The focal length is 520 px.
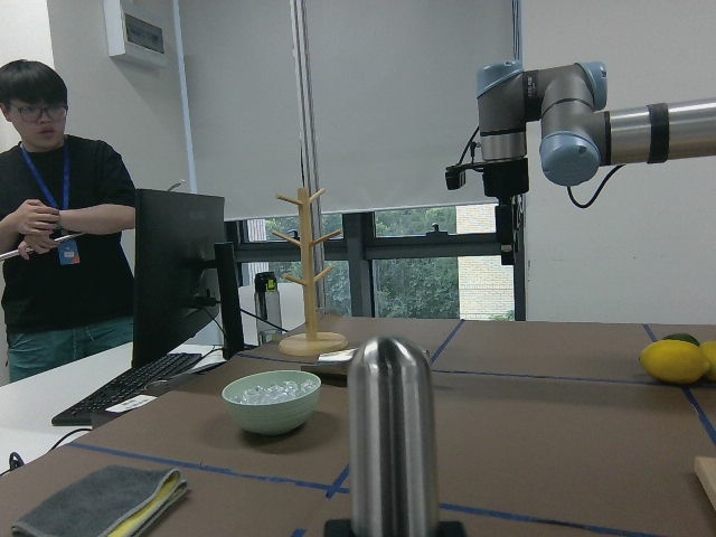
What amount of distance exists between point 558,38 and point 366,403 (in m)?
2.407

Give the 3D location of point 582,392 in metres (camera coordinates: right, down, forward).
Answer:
(0.332, 0.179, 0.773)

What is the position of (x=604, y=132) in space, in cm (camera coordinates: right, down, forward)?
(33.1, -18.7, 69.9)

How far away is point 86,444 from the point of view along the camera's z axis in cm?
69.8

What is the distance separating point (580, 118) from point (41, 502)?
0.794 metres

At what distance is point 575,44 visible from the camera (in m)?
2.139

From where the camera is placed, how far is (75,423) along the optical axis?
3.404 feet

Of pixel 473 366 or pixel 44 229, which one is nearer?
pixel 473 366

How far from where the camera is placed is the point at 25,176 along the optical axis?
1.633 meters

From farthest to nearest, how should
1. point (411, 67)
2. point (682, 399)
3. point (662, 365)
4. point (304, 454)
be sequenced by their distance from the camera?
point (411, 67), point (662, 365), point (682, 399), point (304, 454)

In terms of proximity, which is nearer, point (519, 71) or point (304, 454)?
point (304, 454)

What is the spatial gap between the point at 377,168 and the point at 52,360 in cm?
159.1

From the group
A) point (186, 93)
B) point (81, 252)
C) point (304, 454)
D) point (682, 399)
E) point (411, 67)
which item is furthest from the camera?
point (186, 93)

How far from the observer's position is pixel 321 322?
1361 millimetres

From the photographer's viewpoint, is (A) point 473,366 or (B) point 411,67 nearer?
(A) point 473,366

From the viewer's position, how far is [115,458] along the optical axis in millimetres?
655

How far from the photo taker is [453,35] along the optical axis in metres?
2.318

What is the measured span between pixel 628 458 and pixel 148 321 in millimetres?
784

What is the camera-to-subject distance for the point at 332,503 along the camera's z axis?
0.523 meters

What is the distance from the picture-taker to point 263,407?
25.73 inches

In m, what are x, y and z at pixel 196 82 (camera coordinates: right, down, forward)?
(-0.860, -1.005, 2.762)

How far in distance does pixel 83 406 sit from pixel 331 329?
56.1 cm

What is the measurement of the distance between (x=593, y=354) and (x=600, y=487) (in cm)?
47.3
